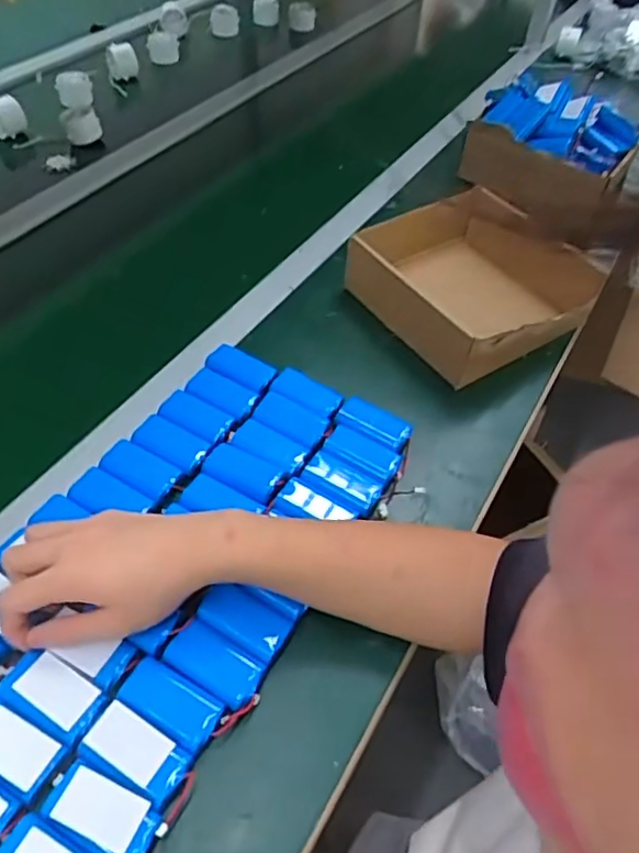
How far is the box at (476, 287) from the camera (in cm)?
71.9
